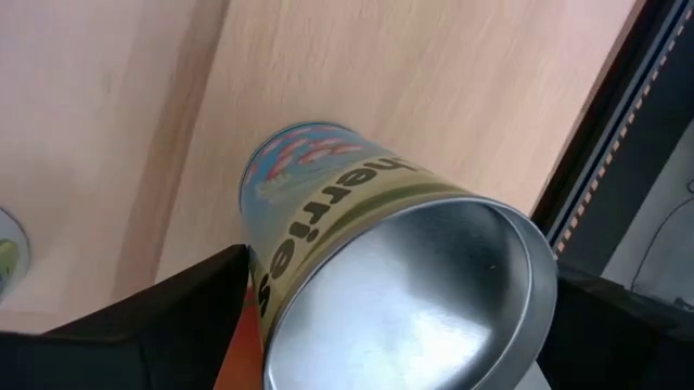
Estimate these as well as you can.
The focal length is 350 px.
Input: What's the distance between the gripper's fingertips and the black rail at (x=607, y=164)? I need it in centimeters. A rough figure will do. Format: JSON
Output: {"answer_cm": 25}
